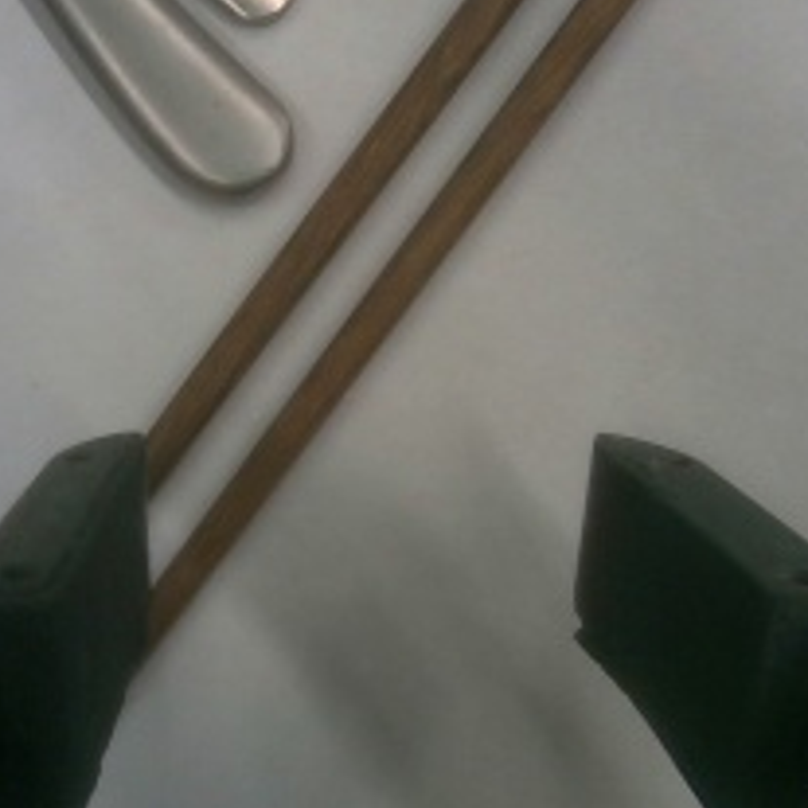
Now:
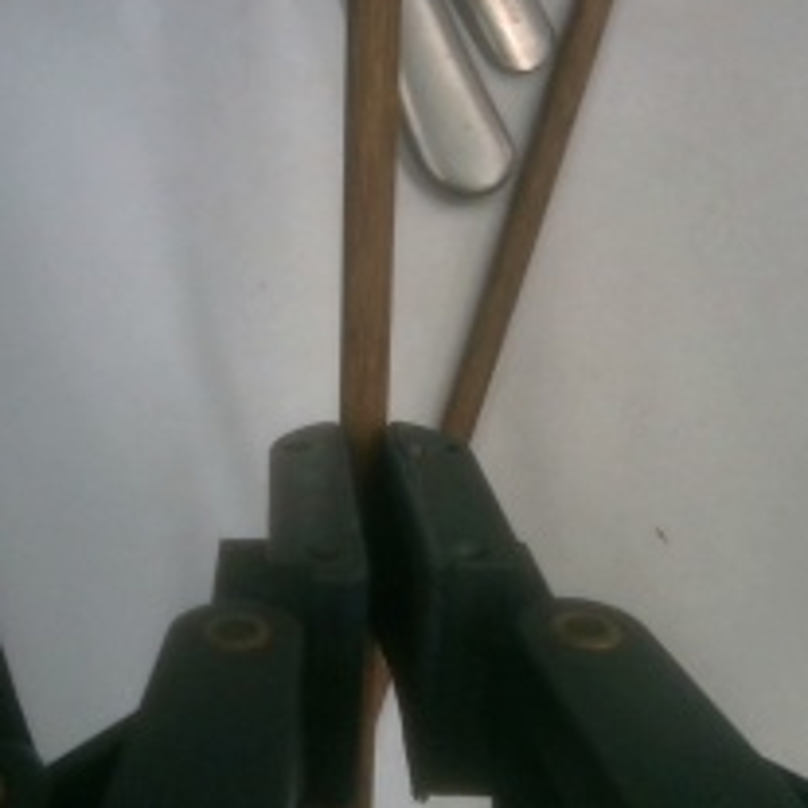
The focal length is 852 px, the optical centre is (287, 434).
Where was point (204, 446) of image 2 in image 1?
hidden
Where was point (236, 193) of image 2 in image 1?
out of view
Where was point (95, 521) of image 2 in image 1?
out of view
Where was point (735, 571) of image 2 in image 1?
hidden
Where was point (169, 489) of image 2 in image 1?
hidden
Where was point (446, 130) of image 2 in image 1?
[201, 120]
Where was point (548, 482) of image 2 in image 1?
[479, 512]
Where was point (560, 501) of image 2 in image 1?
[503, 532]
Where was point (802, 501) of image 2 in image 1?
out of view
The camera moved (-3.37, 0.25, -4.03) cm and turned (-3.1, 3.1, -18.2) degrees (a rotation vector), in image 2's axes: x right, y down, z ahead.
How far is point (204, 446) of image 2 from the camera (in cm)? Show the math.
Match in image 1: hidden, so can't triangulate
Depth ≈ 16.3 cm
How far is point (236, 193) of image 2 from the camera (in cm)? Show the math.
Match in image 1: out of view, so can't triangulate
Depth ≈ 16.3 cm
